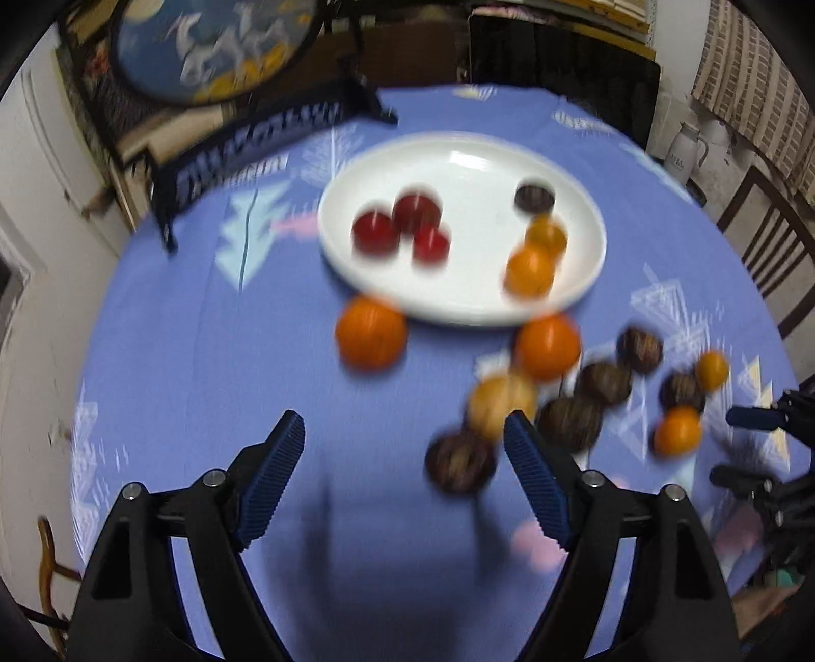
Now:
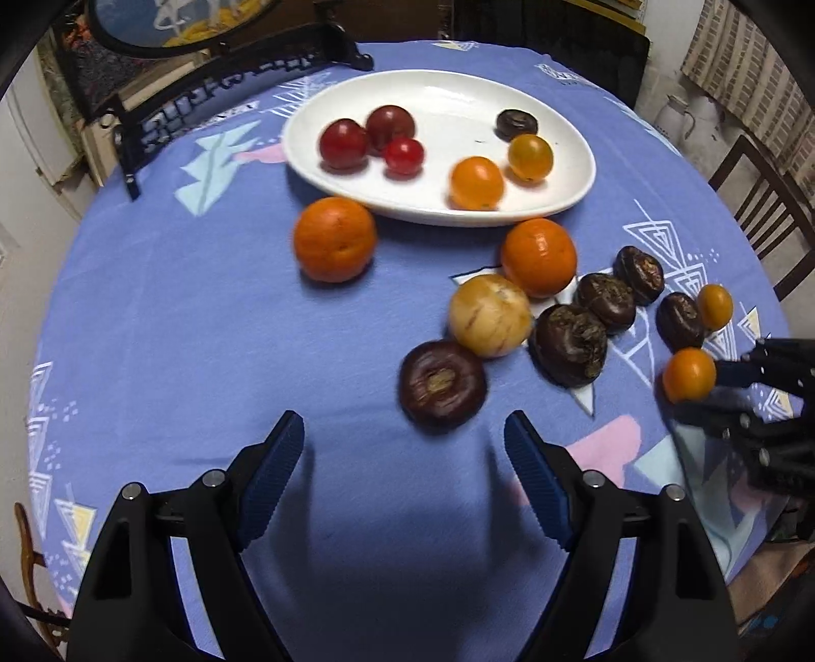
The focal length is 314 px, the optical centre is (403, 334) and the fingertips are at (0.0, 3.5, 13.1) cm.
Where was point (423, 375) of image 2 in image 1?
[446, 456]
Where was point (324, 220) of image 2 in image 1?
[362, 325]
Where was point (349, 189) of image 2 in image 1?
[381, 281]
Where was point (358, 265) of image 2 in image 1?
[391, 358]
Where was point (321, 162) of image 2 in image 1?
[354, 250]
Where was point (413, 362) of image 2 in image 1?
[438, 450]
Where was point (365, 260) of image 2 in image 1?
[397, 352]
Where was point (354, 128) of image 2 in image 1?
[384, 221]
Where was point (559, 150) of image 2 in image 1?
[572, 226]
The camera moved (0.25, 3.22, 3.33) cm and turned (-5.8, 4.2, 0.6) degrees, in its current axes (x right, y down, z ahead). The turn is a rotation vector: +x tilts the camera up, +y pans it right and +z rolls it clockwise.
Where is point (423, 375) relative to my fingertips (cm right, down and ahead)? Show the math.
Match in image 1: (446, 456)
Lens distortion: too large to triangulate
Depth ~ 13.4 cm
Right of the camera = (x - centre x) * depth / focal length = (423 - 403) * 13.4 / 314 = 0.9 cm
Down from the camera = (y - centre y) * depth / focal length = (375 - 334) * 13.4 / 314 = 1.7 cm
Offset = (right, down, depth) - fingertips = (0.9, 1.7, 13.4) - (0.0, 3.5, 13.1) = (0.9, -1.8, 0.3) cm
Between the fingers? maybe
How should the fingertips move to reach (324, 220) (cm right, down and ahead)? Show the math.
Match in image 1: (362, 325)
Lens distortion: too large to triangulate
Depth ~ 14.5 cm
Right of the camera ~ -3.9 cm
Down from the camera ~ -5.7 cm
Offset = (right, down, depth) - fingertips = (-3.9, -5.7, 14.5) - (0.0, 3.5, 13.1) = (-3.9, -9.2, 1.4) cm
Between the fingers? no
